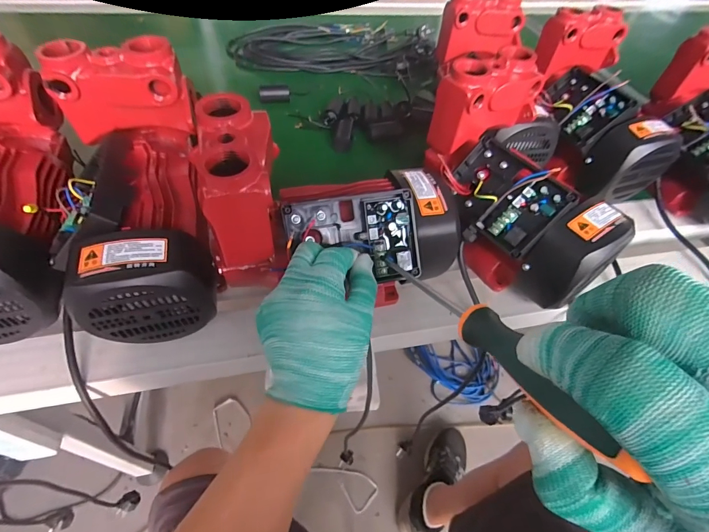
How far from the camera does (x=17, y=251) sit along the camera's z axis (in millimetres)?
313

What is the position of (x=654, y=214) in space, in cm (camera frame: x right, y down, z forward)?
(46.6, -8.0, 55.5)

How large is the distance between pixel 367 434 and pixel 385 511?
18.5 centimetres

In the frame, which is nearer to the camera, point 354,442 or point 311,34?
point 311,34

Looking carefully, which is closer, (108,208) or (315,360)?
(315,360)

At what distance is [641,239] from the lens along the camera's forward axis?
1.871 feet

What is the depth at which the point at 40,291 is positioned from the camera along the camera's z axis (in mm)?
329

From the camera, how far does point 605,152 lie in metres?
0.513

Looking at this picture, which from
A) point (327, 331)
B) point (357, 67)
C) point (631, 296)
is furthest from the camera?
point (357, 67)

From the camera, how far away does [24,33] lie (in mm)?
1503

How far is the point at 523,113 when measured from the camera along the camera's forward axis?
434 millimetres

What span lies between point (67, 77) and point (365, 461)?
1.014 m

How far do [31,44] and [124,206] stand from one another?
76.21 inches

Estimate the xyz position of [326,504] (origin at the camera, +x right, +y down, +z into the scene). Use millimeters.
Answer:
(-72, 608, 910)

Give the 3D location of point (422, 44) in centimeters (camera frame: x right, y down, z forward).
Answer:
(15.8, -51.4, 82.7)

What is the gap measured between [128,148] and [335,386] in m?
0.326

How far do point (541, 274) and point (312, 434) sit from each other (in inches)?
11.35

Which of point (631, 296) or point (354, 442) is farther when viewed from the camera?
point (354, 442)

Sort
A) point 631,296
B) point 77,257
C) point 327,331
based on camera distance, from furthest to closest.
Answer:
point 77,257, point 327,331, point 631,296

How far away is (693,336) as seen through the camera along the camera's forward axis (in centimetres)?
10.6

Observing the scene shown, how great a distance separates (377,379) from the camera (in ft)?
3.507

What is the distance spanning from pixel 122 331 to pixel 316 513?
0.800 meters

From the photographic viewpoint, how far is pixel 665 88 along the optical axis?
56.6 cm
